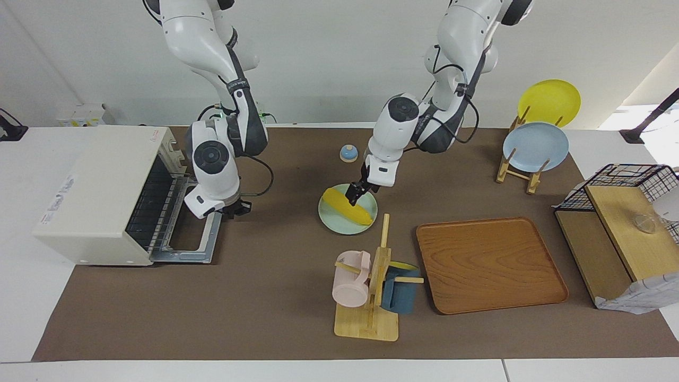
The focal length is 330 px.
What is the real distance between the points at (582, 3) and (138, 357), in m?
2.170
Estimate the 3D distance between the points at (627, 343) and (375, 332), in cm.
63.6
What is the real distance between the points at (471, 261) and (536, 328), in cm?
21.7
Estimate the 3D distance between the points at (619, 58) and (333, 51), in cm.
154.7
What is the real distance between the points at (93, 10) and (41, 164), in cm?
78.1
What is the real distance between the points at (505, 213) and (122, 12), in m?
1.787
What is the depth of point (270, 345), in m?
0.800
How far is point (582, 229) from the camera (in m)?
0.987
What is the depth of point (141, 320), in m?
0.827
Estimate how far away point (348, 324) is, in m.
0.821
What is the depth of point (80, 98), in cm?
181.0
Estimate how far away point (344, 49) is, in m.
1.655
